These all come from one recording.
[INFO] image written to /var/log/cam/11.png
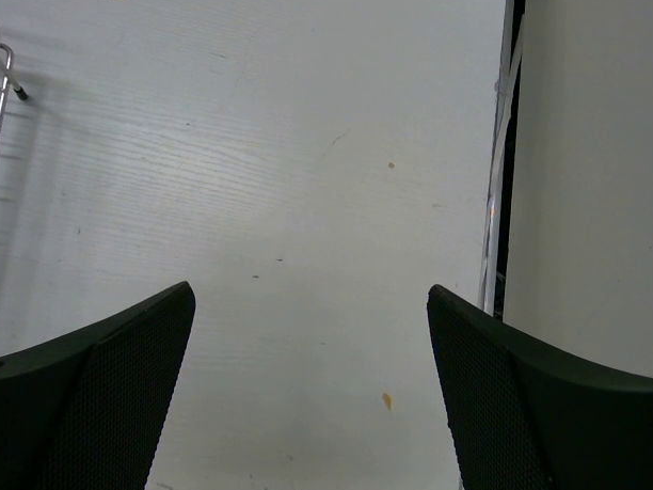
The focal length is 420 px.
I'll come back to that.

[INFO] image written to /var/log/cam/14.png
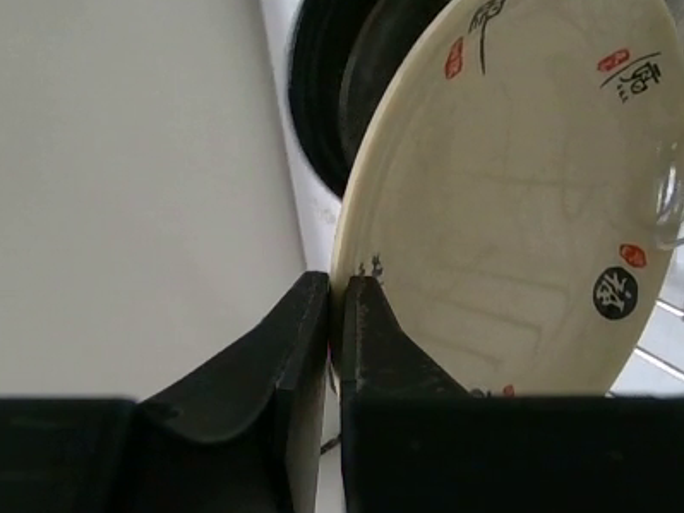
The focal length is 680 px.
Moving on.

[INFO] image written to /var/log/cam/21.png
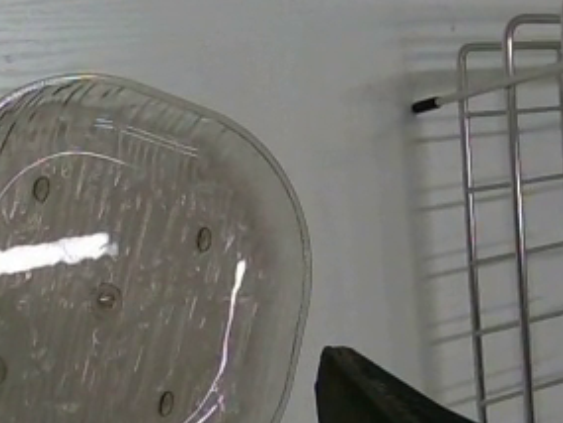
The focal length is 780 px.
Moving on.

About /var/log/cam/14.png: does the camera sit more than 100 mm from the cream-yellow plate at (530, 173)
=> Yep.
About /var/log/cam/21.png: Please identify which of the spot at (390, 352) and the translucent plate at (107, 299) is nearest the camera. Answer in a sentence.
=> That's the translucent plate at (107, 299).
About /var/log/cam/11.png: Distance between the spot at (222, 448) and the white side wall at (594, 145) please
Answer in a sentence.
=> The distance is about 365 mm.
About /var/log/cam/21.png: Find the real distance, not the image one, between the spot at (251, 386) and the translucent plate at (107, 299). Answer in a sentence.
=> I get 66 mm.
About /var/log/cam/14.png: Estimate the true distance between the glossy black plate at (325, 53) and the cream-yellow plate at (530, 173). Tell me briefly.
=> Estimated: 100 mm.
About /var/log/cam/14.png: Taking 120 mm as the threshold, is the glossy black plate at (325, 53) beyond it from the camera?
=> Yep.
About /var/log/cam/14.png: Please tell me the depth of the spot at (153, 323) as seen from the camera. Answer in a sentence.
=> The spot at (153, 323) sits about 610 mm away.
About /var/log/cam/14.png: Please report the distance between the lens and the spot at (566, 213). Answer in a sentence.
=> It's 191 mm away.
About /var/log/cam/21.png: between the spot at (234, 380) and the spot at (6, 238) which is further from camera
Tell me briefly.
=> Farther: the spot at (234, 380)
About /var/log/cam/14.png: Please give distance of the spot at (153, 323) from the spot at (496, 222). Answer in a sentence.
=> It comes to 485 mm.
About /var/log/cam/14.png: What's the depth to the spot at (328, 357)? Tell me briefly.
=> Around 137 mm.
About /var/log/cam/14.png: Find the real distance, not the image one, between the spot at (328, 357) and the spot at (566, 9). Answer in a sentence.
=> They're about 98 mm apart.
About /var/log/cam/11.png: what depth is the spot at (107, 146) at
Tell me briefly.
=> About 301 mm.
